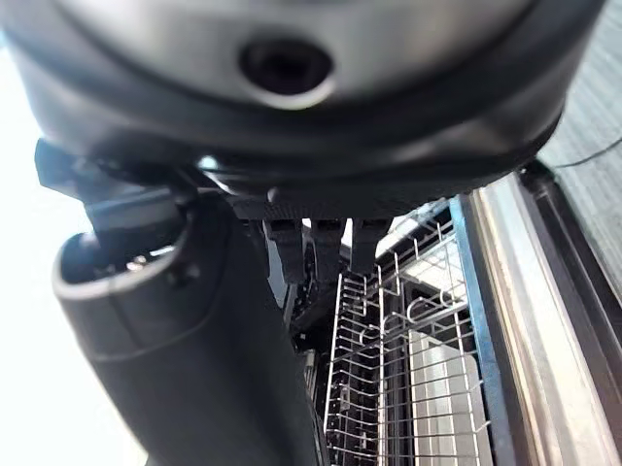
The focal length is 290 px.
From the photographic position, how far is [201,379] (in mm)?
54

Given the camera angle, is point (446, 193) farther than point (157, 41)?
Yes

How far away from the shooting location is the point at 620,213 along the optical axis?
24.08 inches

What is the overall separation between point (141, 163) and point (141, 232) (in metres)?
0.013

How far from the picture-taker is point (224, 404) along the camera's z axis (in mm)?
59

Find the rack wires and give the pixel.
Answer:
(388,389)

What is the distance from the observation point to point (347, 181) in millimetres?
61

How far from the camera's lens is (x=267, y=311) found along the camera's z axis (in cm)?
6.7

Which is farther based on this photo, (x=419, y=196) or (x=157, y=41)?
(x=419, y=196)

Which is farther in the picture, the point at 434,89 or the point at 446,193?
the point at 446,193

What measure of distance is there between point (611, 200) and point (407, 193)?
0.857 m

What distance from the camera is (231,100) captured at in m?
0.045

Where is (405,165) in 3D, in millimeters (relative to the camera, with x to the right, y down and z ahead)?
(19, -15, 57)

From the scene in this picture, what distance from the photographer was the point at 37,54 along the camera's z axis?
4.0cm

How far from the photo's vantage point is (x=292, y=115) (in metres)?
0.048

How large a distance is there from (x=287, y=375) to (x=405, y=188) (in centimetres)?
5.4

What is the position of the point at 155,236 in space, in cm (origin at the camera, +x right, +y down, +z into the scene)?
(-3.0, -0.1, 5.6)

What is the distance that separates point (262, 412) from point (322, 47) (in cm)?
7.1
